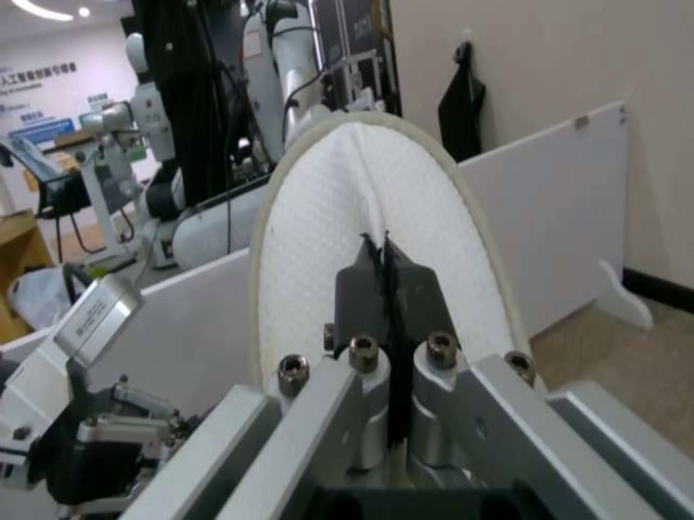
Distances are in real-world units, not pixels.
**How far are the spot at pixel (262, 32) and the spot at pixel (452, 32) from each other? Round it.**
85 cm.

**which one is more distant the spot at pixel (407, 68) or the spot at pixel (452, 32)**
The spot at pixel (407, 68).

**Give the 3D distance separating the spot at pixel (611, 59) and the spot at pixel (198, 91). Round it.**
145 cm.

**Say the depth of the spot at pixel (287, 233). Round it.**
15 cm.

